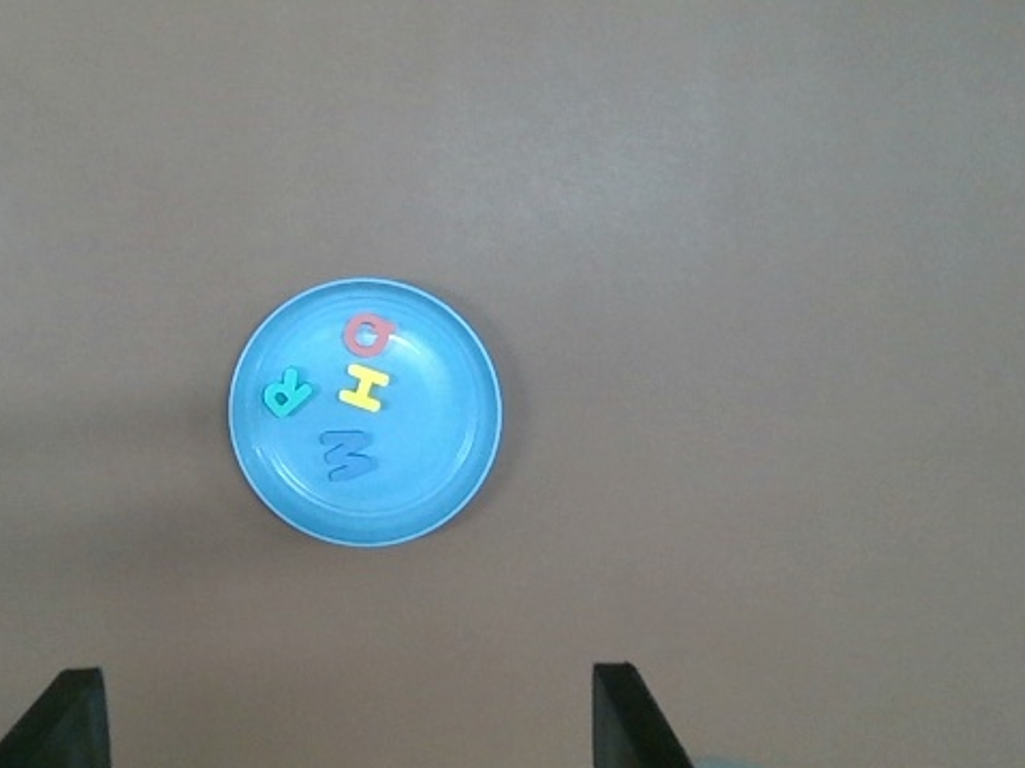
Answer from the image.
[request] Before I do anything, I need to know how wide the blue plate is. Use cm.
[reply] 19.9 centimetres
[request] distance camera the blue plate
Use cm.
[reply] 61.6 centimetres
